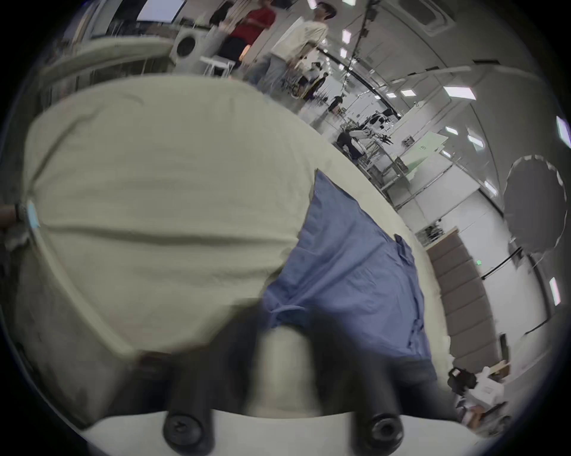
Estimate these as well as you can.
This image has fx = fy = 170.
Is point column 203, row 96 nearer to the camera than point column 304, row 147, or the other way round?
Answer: point column 203, row 96
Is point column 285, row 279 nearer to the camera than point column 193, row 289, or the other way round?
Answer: point column 193, row 289
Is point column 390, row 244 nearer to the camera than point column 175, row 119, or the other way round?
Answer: point column 175, row 119
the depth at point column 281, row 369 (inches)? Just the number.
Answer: 5.7
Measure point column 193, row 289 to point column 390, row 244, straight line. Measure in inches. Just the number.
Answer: 25.4
